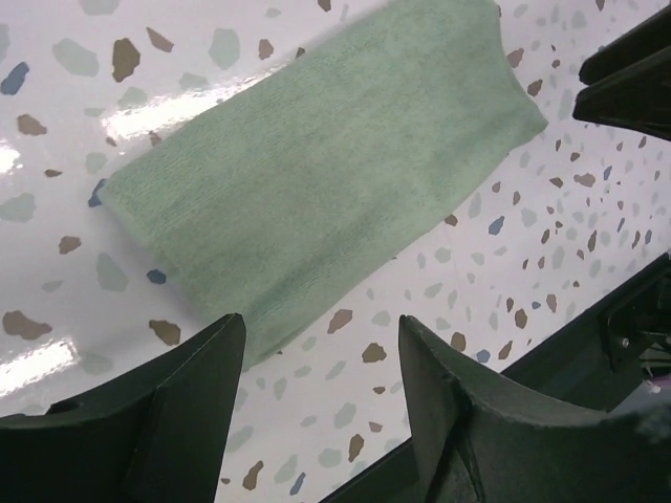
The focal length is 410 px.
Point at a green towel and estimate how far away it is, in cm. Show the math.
Position in the image: (268, 206)
Edge pixels: (275, 74), (409, 243)
Size in pixels = sqrt((409 - 275)^2 + (243 - 74)^2) = 216 px
Actual size: about 13.0 cm
Depth = focal length * actual size / size in pixels = 410 * 13.0 / 216 = 24.7 cm
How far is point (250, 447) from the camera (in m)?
0.253
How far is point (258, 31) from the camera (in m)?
0.222
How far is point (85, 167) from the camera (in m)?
0.195
